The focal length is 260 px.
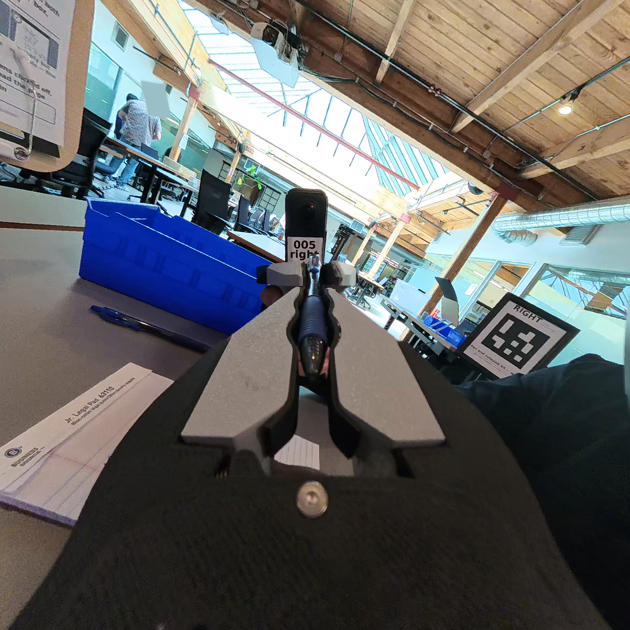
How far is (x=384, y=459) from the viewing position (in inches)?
2.41

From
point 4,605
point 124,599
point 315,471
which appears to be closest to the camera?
point 124,599

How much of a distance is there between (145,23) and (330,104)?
3.351 metres

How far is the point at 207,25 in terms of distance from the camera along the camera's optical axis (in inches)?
167.81

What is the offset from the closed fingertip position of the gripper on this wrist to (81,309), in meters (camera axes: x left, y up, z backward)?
(0.256, -0.009, -0.138)

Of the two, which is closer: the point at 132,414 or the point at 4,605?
the point at 4,605

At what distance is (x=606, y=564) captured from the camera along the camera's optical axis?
0.254m

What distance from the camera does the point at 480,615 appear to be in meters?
0.038

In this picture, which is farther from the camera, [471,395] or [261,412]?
[471,395]

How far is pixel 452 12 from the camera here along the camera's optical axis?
100.78 inches

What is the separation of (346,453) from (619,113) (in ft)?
14.724

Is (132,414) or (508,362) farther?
(508,362)

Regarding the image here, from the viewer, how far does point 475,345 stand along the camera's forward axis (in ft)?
3.379

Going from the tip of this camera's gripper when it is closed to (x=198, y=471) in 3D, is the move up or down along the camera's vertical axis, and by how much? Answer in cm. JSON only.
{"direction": "down", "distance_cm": 4.9}

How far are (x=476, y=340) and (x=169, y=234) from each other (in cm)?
107.9

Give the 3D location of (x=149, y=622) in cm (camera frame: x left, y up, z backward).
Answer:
(2.3, -4.3, -3.7)

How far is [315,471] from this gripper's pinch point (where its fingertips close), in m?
0.185

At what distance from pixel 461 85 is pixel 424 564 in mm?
4684

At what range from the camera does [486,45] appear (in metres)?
2.685

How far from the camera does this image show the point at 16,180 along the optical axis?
2.376 m

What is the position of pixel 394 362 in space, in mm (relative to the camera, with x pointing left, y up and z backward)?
(-26, -15, -86)

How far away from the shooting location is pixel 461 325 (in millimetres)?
3501

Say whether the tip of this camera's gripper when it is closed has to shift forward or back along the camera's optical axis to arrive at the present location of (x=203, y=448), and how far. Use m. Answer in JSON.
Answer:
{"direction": "back", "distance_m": 0.090}

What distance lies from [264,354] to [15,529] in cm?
15.8

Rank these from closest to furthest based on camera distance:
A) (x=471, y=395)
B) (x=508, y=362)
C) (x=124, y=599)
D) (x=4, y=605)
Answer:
(x=124, y=599) → (x=4, y=605) → (x=471, y=395) → (x=508, y=362)

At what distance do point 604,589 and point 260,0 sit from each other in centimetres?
535.2

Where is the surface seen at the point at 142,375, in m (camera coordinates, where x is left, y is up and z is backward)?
(0.161, -0.056, -0.246)
